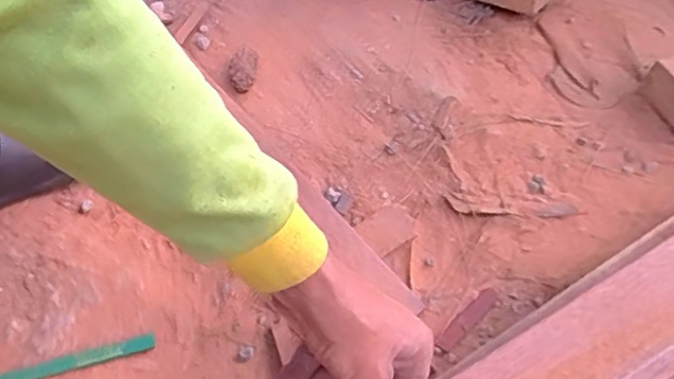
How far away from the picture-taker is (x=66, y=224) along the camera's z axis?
0.500 m

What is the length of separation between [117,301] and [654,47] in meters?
0.595

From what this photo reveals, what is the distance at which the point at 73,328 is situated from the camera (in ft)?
1.498

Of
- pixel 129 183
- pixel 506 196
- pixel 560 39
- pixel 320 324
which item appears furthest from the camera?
pixel 560 39

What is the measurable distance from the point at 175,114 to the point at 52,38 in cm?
6.2

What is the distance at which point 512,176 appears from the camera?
584 millimetres

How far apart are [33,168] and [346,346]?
31.5 cm

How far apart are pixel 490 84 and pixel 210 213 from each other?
42.4cm

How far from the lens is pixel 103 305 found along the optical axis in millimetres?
472

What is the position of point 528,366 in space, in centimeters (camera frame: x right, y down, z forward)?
(11.5, 10.9, 42.0)

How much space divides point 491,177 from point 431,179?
54mm

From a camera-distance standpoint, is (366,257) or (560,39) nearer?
(366,257)

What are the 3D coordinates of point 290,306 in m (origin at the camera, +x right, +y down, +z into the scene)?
(-0.028, 0.065, 0.347)

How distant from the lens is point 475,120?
1.991ft

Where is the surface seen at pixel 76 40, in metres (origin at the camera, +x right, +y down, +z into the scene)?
(-0.105, -0.060, 0.228)

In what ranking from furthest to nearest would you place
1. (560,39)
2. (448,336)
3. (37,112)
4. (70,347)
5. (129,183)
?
(560,39), (448,336), (70,347), (129,183), (37,112)

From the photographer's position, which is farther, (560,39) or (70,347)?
(560,39)

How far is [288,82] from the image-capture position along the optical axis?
1.965 feet

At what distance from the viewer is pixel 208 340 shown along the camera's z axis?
0.476m

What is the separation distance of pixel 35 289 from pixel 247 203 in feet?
0.899

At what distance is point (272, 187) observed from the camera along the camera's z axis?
0.309m

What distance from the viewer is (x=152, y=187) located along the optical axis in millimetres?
276

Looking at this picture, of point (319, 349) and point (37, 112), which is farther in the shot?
point (319, 349)
